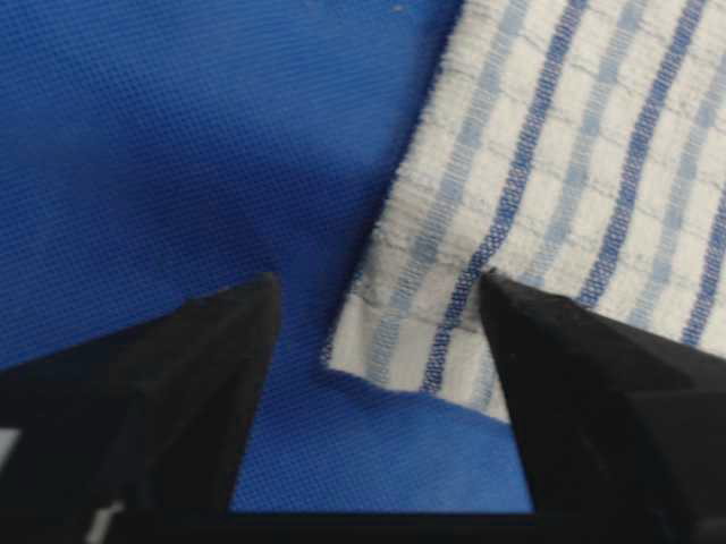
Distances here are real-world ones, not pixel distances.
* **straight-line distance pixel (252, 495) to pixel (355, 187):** 0.074 m
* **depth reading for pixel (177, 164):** 0.151 m
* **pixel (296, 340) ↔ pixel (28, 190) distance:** 0.064 m
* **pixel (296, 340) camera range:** 0.162 m
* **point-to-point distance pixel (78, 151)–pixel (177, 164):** 0.020 m
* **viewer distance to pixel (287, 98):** 0.153 m
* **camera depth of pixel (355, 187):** 0.160 m
